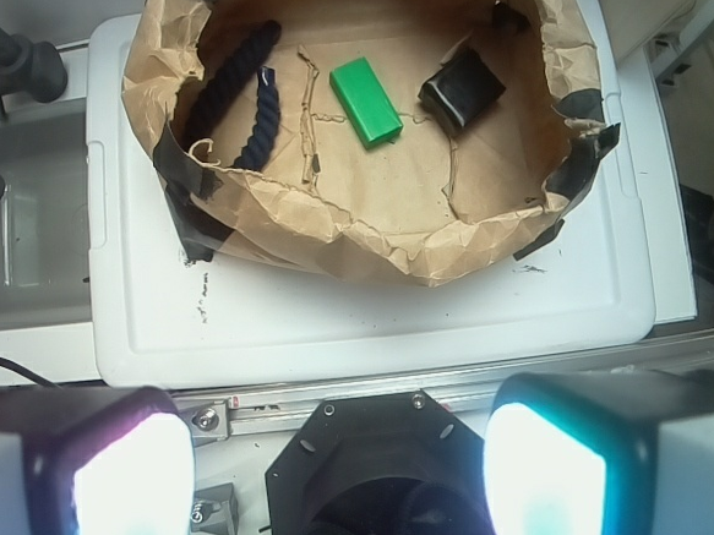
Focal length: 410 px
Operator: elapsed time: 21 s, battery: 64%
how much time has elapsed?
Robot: 21 seconds have elapsed.
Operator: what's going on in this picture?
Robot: a robot's wrist camera looks down at a torn brown paper container holding a few small items, including a green block, a black block and dark twisted rope-like pieces, on a white plastic surface.
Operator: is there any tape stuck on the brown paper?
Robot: yes, black tape
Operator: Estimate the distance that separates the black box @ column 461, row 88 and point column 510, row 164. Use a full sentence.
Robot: Between the black box @ column 461, row 88 and point column 510, row 164, the distance is 6.6 centimetres.
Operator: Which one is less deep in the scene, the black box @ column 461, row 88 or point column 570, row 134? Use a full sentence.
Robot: Of the two, the black box @ column 461, row 88 and point column 570, row 134, the one nearest the camera is point column 570, row 134.
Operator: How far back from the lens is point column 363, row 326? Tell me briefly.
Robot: Point column 363, row 326 is at a depth of 28.7 centimetres.
